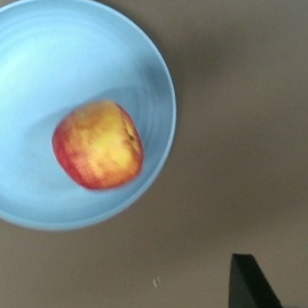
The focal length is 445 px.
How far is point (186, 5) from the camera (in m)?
0.40
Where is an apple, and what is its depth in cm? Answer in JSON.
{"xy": [96, 146], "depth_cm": 33.8}
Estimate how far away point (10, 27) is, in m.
0.36
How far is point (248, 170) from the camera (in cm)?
44.2
